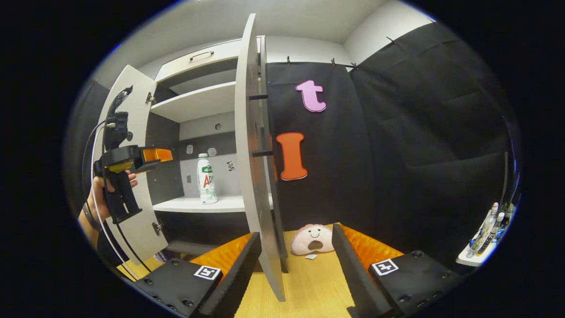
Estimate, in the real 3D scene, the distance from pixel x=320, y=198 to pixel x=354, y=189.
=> The direct distance between pixel x=320, y=198 and pixel x=354, y=189 works out to 9.2in.
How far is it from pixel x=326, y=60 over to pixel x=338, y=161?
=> The distance from pixel x=326, y=60 to pixel x=338, y=161 is 44.4in.
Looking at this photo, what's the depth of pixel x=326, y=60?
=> Pixel x=326, y=60 sits 45.0in from the camera.
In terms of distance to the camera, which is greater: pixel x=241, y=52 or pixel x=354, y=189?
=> Comparing pixel x=354, y=189 and pixel x=241, y=52, the more distant object is pixel x=354, y=189.
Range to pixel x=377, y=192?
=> In this image, the depth of pixel x=377, y=192 is roughly 34.1in.
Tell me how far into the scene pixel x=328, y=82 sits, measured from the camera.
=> In camera coordinates, pixel x=328, y=82 has a depth of 34.9in.
